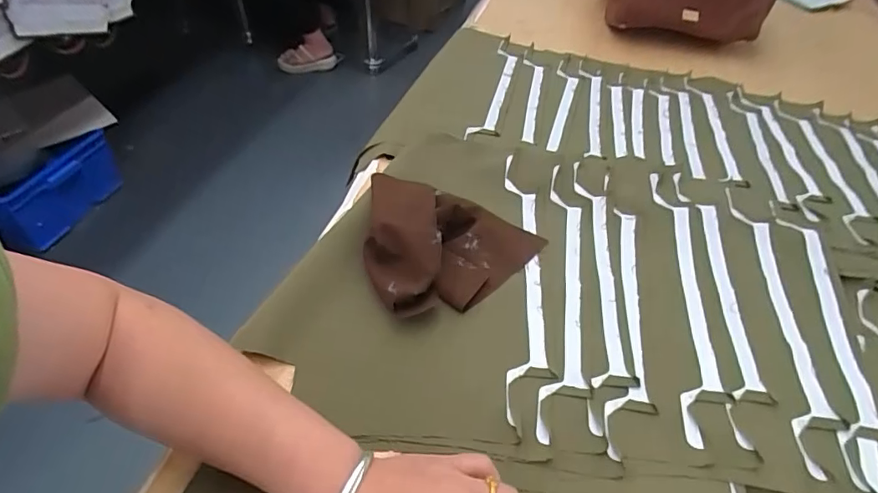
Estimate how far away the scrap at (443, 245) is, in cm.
49.6
